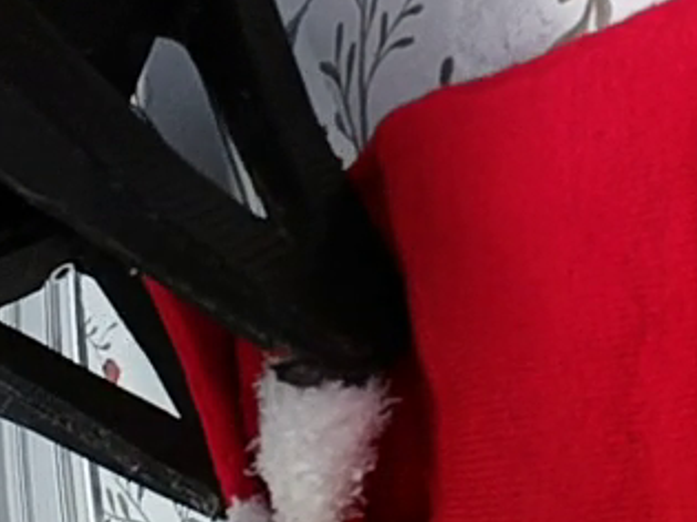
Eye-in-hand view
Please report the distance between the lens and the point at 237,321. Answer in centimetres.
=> Roughly 8.5 centimetres.
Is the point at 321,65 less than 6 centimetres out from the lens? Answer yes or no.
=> No.
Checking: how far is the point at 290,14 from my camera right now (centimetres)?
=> Roughly 13.4 centimetres.
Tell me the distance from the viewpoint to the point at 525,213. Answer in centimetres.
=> Roughly 8.5 centimetres.
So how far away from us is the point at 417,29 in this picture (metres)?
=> Roughly 0.110 metres.
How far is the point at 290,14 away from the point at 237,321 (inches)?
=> Roughly 2.8 inches.
